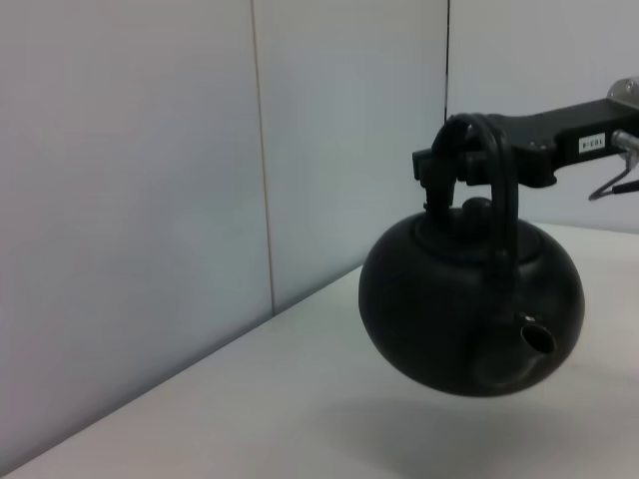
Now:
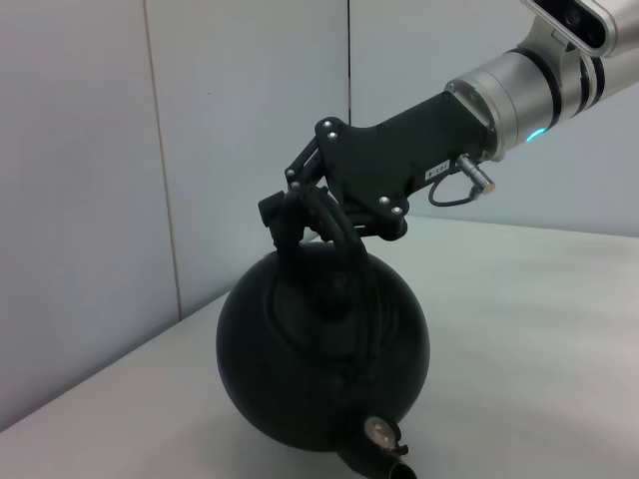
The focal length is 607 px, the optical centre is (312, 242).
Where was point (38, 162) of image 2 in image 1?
[150, 154]
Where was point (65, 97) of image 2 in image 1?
[176, 92]
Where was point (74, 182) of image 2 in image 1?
[181, 175]
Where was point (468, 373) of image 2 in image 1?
[579, 385]
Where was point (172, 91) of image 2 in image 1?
[274, 87]
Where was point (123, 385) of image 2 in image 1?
[221, 375]
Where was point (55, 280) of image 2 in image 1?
[161, 270]
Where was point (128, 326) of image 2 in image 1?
[225, 318]
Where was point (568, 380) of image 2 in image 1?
out of view
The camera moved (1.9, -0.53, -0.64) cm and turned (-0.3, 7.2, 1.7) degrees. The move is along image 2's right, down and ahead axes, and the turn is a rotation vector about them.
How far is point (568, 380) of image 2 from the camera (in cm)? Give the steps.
Same point in image 1: out of view, so can't triangulate
Depth ≈ 47.1 cm
